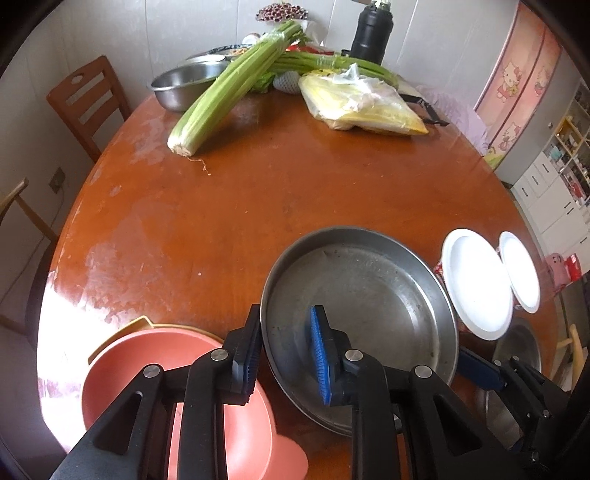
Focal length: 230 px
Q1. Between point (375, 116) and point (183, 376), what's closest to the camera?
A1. Point (183, 376)

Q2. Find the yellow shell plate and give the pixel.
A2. Not visible

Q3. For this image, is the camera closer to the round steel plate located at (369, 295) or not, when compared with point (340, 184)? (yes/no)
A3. Yes

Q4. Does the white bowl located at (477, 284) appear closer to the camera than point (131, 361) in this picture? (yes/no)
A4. No

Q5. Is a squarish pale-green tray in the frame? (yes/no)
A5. No

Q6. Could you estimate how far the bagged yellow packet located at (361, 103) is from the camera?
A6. 26.4cm

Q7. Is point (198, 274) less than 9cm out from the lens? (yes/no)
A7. No

